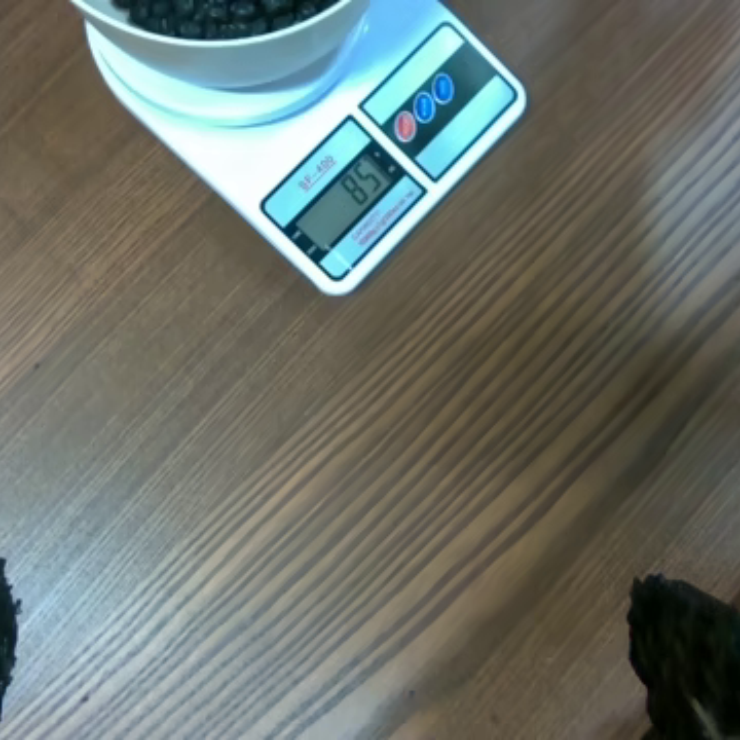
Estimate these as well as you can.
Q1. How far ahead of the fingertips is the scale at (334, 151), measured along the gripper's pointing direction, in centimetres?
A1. 27.5 cm

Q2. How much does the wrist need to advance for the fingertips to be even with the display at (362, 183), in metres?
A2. 0.270 m

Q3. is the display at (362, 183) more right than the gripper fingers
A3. Yep

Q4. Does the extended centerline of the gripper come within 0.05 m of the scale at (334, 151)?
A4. Yep

